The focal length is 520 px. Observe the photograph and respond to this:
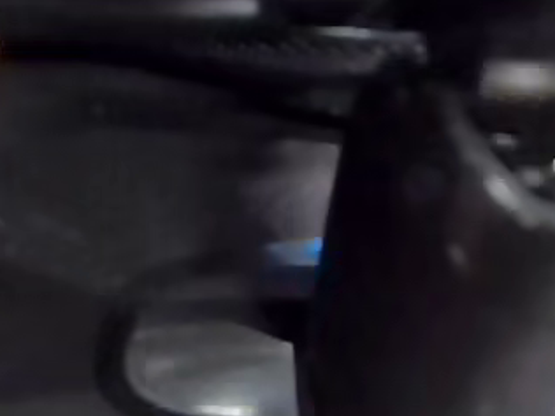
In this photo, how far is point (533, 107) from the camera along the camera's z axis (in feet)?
0.172

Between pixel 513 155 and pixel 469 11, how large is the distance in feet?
0.053

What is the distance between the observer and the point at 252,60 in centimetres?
6.6

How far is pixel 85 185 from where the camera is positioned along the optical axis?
3.16 inches

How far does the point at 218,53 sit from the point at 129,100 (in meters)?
0.017

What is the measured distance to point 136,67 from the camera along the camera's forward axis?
0.070 meters

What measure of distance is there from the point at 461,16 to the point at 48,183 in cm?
6.2

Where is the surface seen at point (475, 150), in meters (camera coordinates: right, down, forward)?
(0.018, -0.005, 0.049)

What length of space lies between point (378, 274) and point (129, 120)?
1.66 inches

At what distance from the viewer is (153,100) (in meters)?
0.075

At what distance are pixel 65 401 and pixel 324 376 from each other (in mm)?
47

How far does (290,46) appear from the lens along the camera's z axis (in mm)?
63

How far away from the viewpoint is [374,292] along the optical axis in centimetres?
6.5

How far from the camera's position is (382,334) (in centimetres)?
6.5

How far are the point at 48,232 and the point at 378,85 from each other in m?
0.056

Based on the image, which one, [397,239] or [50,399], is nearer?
[397,239]

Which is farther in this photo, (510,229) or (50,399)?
(50,399)

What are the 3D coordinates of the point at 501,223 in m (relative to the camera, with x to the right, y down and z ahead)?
(0.020, 0.001, 0.048)

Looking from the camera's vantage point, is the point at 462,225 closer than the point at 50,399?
Yes

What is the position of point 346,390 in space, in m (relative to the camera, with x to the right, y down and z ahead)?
(0.009, 0.025, 0.074)

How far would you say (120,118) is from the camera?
0.076m
